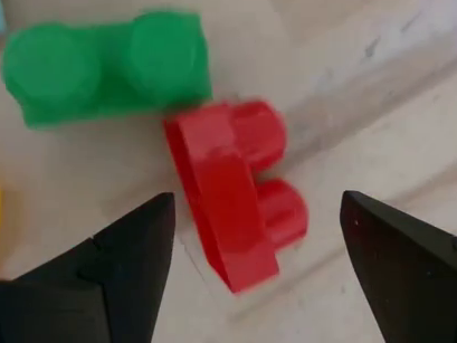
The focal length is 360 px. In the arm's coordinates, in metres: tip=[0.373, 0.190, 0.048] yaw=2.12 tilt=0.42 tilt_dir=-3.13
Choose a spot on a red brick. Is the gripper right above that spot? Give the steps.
Red brick: at (237, 203)
Spot straight below the gripper: (247, 201)
Offset right in the image ≈ -0.004 m
Offset up in the image ≈ 0.000 m
Image right, in the arm's axes = (cos(yaw), sin(yaw)) = (cos(2.12), sin(2.12)) = (-0.522, 0.853)
Image up, in the arm's axes = (-sin(yaw), cos(yaw)) = (-0.853, -0.522)
Move = offset right * image right + offset up * image up = -0.004 * (-0.522, 0.853) + 0.000 * (-0.853, -0.522) = (0.002, -0.003) m
Target = tip + move = (0.373, 0.190) + (0.002, -0.003) = (0.375, 0.187) m
Distance to move = sqrt(0.002^2 + (-0.003)^2) = 0.004 m
Lined up (within 0.02 m)? 0.004 < 0.02, so yes
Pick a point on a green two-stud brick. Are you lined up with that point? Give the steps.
Green two-stud brick: at (103, 66)
Spot straight below the gripper: (247, 201)
Offset right in the image ≈ -0.046 m
Offset up in the image ≈ 0.042 m
Image right, in the arm's axes = (cos(yaw), sin(yaw)) = (cos(2.12), sin(2.12)) = (-0.522, 0.853)
Image up, in the arm's axes = (-sin(yaw), cos(yaw)) = (-0.853, -0.522)
Move = offset right * image right + offset up * image up = -0.046 * (-0.522, 0.853) + 0.042 * (-0.853, -0.522) = (-0.012, -0.061) m
Target = tip + move = (0.373, 0.190) + (-0.012, -0.061) = (0.361, 0.129) m
Distance to move = sqrt((-0.012)^2 + (-0.061)^2) = 0.062 m
Lined up (within 0.02 m)? 0.062 >= 0.02, so no
